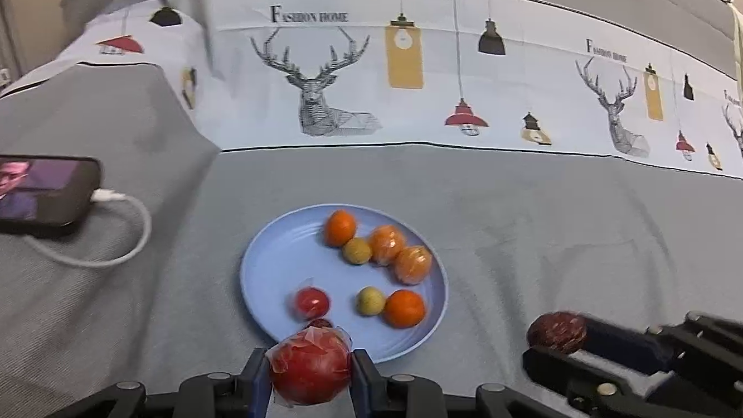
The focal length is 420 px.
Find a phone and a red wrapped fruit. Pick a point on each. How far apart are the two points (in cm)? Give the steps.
Phone: pixel (6, 190), depth ≈ 23.5 cm
Red wrapped fruit: pixel (310, 370), depth ≈ 13.6 cm
Difference across the image ≈ 23.5 cm
Depth difference = 23.5 − 13.6 = 9.9 cm
Total distance = √(difference across the image² + depth difference²) = √(23.5² + 9.9²) = 25.5 cm
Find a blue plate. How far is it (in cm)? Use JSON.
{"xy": [268, 271], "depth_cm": 40.6}
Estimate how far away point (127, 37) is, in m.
0.46
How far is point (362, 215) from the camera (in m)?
0.45
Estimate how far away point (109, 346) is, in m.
0.24
